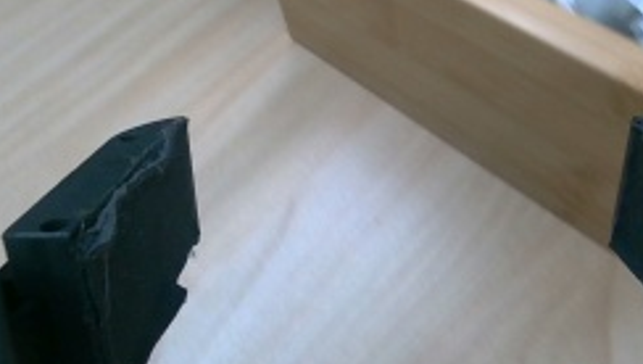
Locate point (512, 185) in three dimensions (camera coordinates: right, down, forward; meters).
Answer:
(0.066, 0.001, 0.193)

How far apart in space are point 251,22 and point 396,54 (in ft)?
0.322

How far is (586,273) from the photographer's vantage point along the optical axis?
0.579ft

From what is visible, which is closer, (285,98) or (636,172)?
(636,172)

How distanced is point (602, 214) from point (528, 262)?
0.030 meters

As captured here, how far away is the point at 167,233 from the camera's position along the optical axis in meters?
0.081

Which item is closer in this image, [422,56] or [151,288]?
[151,288]

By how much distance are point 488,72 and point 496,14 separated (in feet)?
0.071

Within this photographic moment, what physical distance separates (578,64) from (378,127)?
100 mm

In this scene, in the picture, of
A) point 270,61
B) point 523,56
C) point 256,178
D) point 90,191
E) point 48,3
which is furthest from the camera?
point 48,3

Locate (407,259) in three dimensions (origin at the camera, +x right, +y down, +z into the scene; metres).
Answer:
(0.029, 0.026, 0.191)

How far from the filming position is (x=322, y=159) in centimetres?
21.8

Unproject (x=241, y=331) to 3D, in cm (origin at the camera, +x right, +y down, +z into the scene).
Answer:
(-2.6, 4.9, 19.1)

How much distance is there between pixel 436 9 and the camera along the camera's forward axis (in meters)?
0.156

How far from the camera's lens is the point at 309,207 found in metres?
0.209

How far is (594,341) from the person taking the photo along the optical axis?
0.166 meters

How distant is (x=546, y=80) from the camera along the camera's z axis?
0.461 ft

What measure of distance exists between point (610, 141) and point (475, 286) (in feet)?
0.216

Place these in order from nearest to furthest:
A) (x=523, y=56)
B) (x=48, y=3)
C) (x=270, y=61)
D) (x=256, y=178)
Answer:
(x=523, y=56), (x=256, y=178), (x=270, y=61), (x=48, y=3)

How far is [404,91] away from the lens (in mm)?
205

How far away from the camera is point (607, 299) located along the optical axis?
17.1cm
